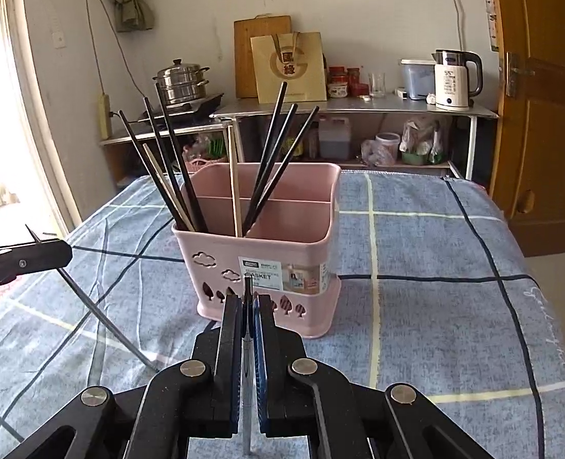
Input: How far into the scene is pixel (x=285, y=446), counting from the camera in meters? A rough figure will do.
Output: 0.20
Input: How far into the scene is pixel (x=180, y=420), counting from the camera in meters? A rough figure will do.
Output: 0.06
Input: How far into the scene is pixel (x=363, y=48), counting from the camera in meters? A rough figure will do.
Output: 1.37
Input: How far into the scene is pixel (x=393, y=138), counting from the camera in meters? A rough figure will do.
Output: 1.52
Input: How far into the scene is pixel (x=216, y=209), counting from the camera in meters? A rough figure will do.
Output: 0.31
Input: How far into the scene is pixel (x=82, y=186), counting from the camera in meters? A rough figure will do.
Output: 1.32
